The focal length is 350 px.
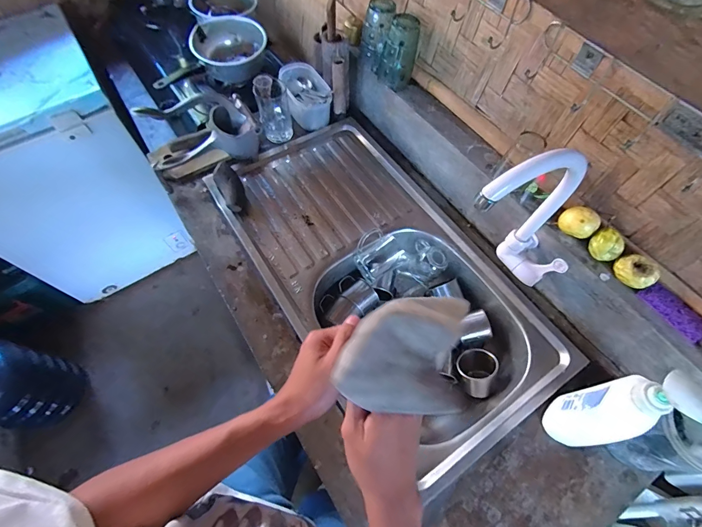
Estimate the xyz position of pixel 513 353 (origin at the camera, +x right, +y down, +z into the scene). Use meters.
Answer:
(0.308, 0.171, 0.669)

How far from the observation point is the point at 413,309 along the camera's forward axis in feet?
1.136

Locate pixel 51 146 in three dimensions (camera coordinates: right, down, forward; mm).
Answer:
(-869, -339, 1023)

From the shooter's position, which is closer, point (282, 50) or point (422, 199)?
point (422, 199)

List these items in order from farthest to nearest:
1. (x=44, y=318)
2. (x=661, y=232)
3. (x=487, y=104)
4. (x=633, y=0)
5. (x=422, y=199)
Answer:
(x=44, y=318)
(x=422, y=199)
(x=487, y=104)
(x=661, y=232)
(x=633, y=0)

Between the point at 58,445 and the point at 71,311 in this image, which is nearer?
the point at 58,445

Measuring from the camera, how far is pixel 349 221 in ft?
2.462

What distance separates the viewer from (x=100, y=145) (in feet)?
3.614

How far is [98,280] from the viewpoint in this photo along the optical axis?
4.963 ft

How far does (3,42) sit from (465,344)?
5.518ft

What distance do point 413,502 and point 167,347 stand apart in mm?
1454

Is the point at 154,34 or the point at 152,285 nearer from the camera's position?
the point at 154,34

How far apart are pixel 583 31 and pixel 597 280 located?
38.5cm

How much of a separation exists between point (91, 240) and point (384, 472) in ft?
4.991

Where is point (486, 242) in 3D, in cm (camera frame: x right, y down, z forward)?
(28.8, -4.5, 75.0)

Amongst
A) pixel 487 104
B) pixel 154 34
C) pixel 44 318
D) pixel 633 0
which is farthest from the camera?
pixel 44 318

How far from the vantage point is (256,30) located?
0.957 m

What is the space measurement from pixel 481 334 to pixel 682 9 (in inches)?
20.77

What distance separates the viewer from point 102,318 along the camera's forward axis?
155.1 centimetres

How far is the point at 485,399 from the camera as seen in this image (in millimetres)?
675

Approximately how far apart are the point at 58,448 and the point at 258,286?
4.208 feet

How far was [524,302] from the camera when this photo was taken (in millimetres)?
683

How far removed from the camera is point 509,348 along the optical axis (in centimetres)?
68.9
